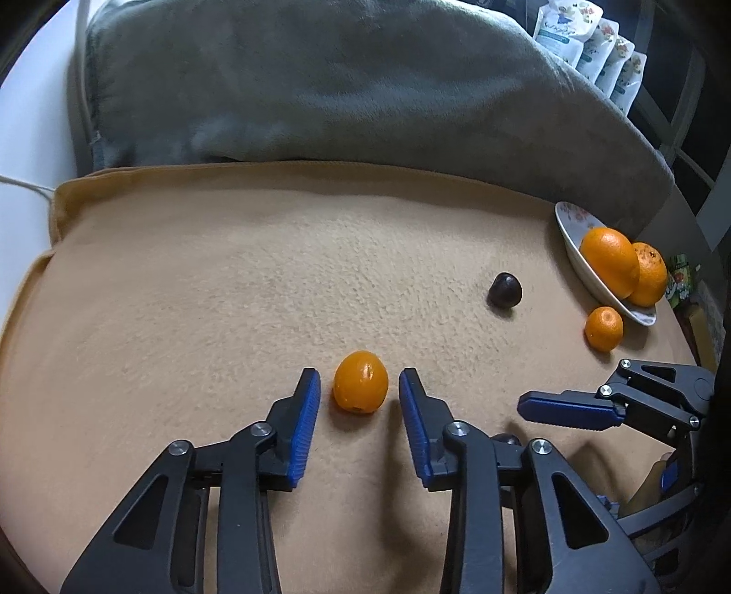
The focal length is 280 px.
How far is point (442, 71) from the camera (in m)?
0.156
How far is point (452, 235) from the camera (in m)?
0.210
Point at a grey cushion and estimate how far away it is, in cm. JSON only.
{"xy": [319, 92], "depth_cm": 16.0}
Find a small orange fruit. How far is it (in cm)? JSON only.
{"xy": [360, 381], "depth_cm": 11.3}
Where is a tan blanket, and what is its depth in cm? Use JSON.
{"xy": [205, 297], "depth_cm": 14.1}
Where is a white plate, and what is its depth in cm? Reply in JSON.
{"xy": [570, 228], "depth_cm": 25.3}
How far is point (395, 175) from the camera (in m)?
0.226
